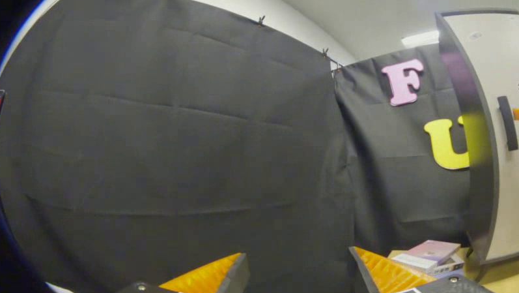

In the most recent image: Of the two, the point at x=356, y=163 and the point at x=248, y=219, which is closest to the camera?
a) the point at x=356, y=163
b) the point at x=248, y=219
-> b
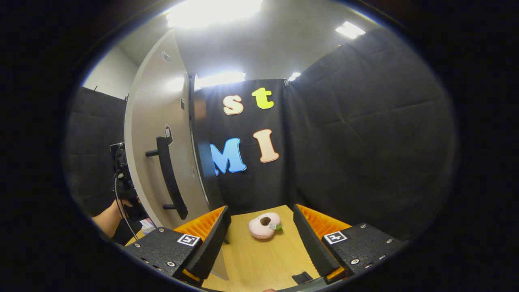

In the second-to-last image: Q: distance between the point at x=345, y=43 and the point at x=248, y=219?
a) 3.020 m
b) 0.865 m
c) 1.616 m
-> a
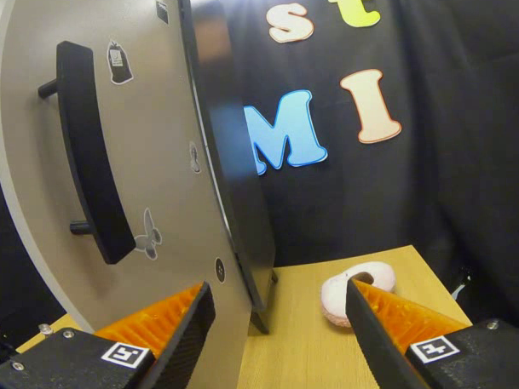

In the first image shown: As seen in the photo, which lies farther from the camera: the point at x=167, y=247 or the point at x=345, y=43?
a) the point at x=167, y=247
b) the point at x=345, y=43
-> b
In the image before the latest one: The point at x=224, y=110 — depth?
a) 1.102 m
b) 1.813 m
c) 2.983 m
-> a
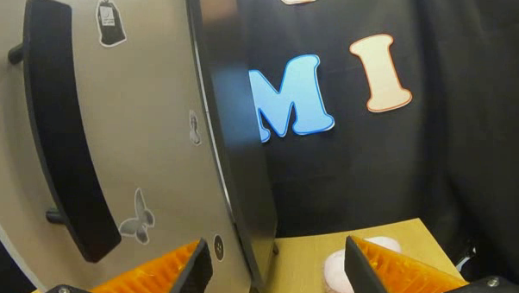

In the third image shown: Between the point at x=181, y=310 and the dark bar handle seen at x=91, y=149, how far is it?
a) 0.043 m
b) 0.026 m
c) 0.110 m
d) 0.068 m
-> c
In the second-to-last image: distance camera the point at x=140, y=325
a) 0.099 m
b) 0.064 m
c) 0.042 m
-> a
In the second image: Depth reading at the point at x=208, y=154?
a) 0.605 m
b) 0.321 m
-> a
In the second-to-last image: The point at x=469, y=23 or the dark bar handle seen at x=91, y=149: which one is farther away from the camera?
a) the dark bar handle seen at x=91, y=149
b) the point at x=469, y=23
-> b
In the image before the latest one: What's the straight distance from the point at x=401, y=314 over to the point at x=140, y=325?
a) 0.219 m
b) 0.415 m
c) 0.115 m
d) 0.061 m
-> c
